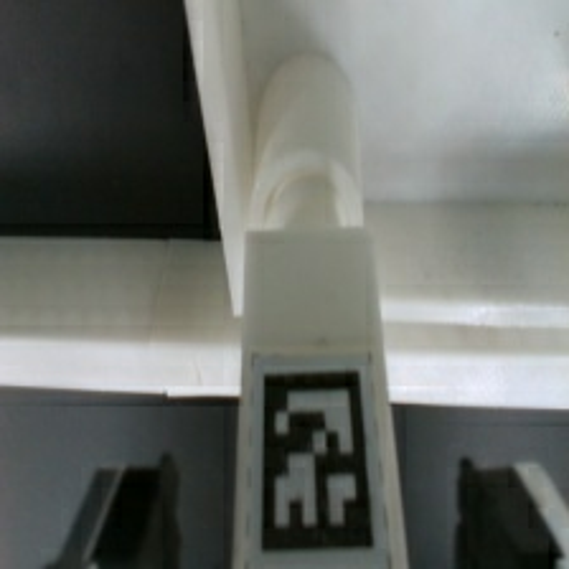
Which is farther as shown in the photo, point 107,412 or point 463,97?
point 107,412

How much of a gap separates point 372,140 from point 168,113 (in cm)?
7.0

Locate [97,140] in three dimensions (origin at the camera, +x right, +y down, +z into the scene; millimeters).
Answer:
(-69, -28, 145)

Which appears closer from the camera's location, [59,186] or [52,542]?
[59,186]

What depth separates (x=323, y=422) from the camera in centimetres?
7.3

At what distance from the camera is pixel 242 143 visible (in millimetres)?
122

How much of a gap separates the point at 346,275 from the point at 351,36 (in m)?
0.049

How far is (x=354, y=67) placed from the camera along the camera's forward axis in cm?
12.6

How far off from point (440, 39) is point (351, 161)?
0.035 meters

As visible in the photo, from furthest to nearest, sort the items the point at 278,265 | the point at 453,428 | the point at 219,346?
the point at 453,428
the point at 219,346
the point at 278,265

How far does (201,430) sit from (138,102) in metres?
0.133

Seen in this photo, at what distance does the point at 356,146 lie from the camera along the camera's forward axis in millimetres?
122

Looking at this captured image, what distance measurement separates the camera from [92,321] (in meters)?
0.144

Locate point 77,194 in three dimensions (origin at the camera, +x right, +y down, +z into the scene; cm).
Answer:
(-8.3, -1.9, 15.8)

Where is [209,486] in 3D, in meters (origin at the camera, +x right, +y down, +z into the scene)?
(-0.054, 0.080, 0.276)

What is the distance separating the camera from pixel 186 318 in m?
0.142

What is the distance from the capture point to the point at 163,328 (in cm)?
14.1

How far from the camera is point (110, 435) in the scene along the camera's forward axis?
0.250m

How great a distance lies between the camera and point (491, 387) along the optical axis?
14.7 centimetres

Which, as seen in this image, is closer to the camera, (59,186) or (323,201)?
(323,201)

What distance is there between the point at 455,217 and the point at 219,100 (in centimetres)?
9.1

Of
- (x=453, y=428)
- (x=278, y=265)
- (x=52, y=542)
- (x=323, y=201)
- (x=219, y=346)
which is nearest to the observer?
(x=278, y=265)

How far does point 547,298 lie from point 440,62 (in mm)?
56
